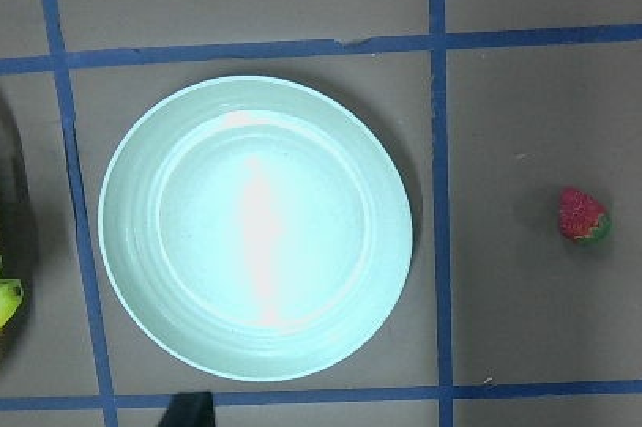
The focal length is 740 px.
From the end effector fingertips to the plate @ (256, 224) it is 33 centimeters.
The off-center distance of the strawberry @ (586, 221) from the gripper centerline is 11 centimeters right.
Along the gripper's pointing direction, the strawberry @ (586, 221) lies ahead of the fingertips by 30 centimeters.
